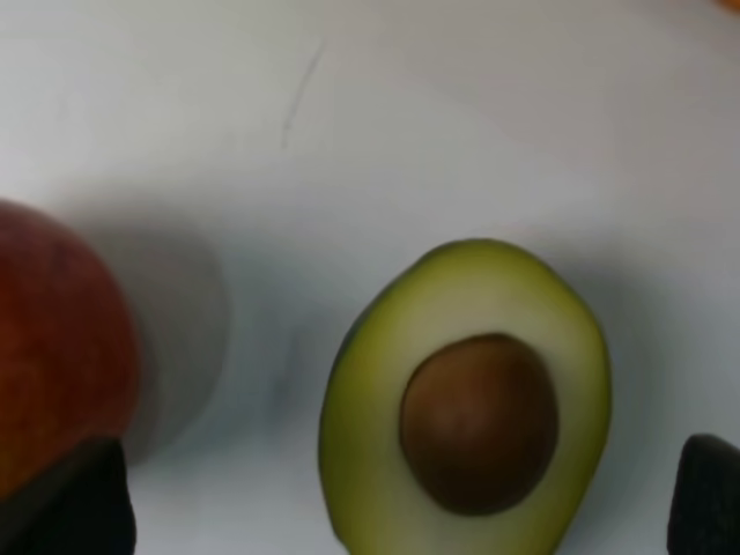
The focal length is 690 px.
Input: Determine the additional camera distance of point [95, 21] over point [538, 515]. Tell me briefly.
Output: Around 0.034 m deeper.
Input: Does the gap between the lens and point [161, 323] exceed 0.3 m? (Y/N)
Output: N
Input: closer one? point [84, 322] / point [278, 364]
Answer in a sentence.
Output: Point [84, 322] is closest.
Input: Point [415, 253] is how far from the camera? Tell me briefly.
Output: Roughly 0.186 m from the viewpoint.
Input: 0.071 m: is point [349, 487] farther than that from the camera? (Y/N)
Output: Y
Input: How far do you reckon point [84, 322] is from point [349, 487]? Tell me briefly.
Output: About 0.066 m, straight-line.
